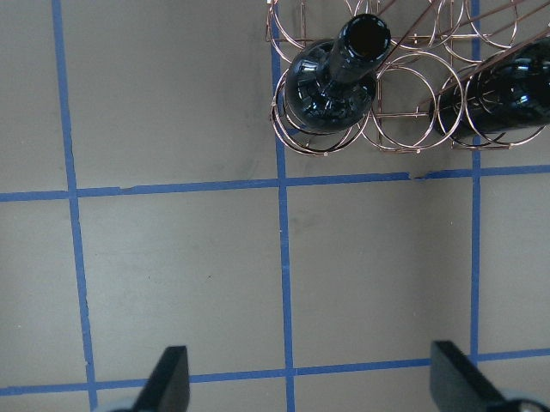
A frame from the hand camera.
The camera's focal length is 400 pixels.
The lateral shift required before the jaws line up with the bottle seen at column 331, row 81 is 1.0 in to the right.
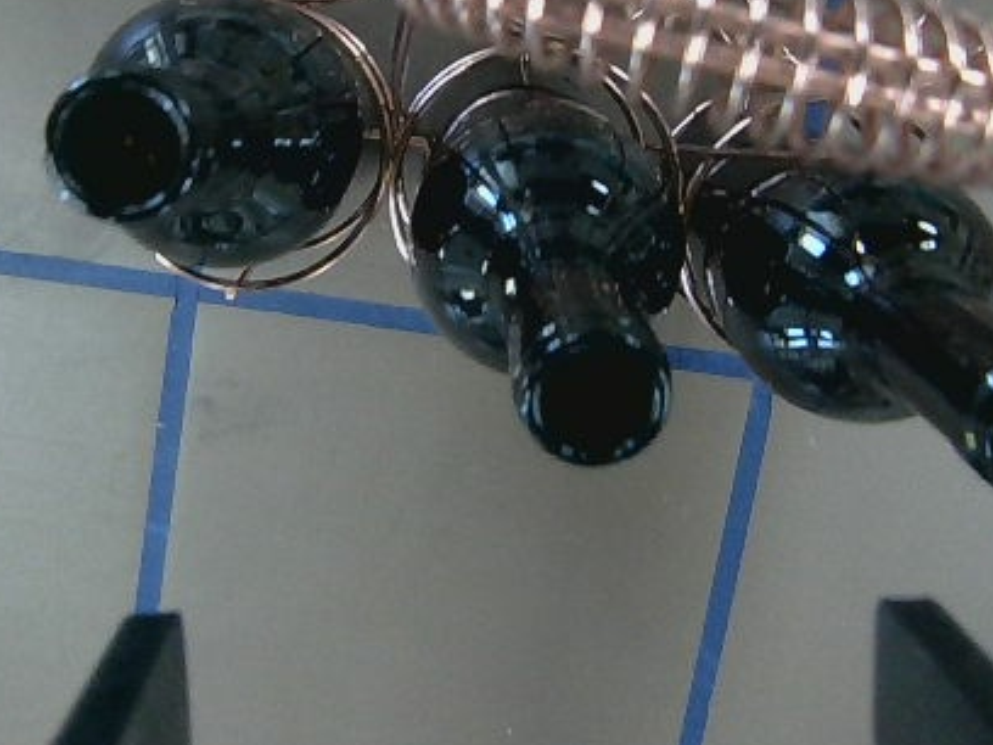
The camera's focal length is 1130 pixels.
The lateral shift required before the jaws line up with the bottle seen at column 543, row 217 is 0.5 in to the right.
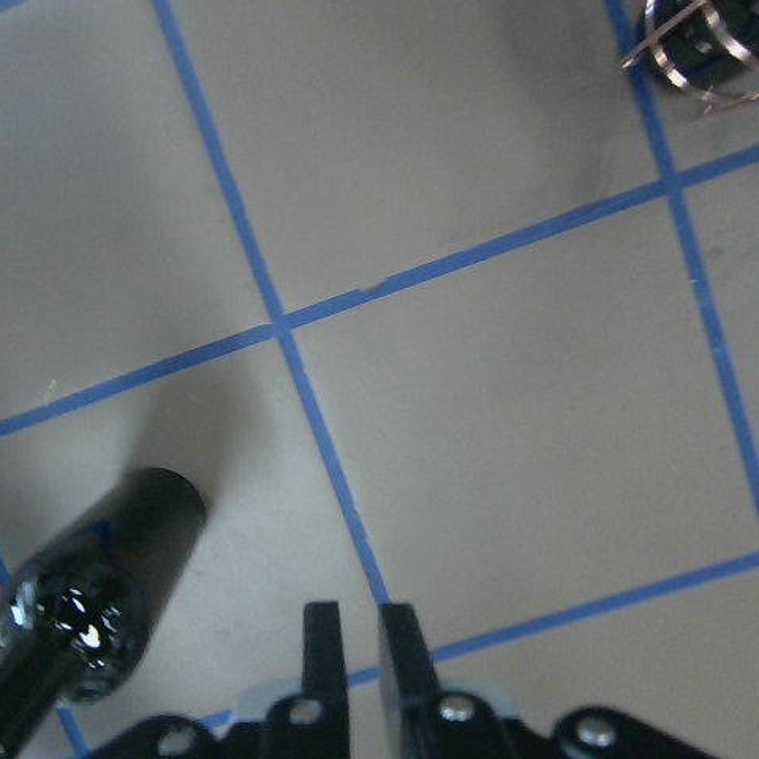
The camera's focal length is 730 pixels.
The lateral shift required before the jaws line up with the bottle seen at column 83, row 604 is 4.2 in to the left.
